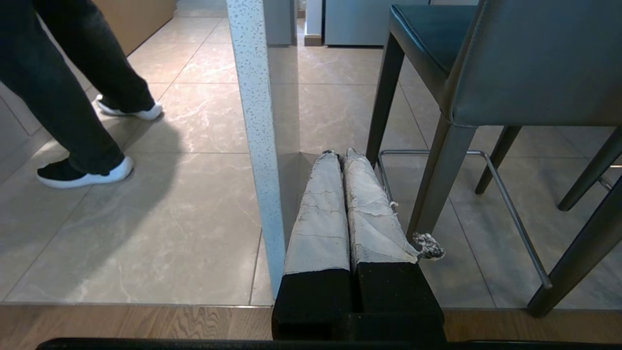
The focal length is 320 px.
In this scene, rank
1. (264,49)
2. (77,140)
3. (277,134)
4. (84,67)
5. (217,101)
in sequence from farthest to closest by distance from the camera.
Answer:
1. (217,101)
2. (84,67)
3. (77,140)
4. (277,134)
5. (264,49)

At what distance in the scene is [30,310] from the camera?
75.5 centimetres

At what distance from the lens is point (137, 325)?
0.727 meters

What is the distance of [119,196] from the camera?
1033 mm

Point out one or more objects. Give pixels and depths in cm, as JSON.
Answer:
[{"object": "stool", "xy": [525, 63], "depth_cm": 34.6}, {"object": "tiles", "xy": [91, 223], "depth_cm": 94.9}, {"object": "end leg", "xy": [254, 122], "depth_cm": 43.5}]

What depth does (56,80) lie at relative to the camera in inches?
32.75

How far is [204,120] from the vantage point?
1.383 metres

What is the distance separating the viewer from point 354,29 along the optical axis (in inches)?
76.11

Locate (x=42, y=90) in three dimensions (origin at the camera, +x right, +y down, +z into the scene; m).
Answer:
(-0.712, -0.233, 0.822)

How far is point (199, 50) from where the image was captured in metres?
1.973

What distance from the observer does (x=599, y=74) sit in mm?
353

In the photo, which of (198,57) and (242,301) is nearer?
(242,301)

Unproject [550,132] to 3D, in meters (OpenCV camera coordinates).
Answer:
(1.016, -0.196, 1.336)

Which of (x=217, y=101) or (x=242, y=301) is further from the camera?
(x=217, y=101)

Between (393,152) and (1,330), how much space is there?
1.094m

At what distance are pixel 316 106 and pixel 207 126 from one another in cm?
50.0

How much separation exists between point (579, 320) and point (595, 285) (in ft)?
0.438

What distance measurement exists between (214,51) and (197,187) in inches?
48.57
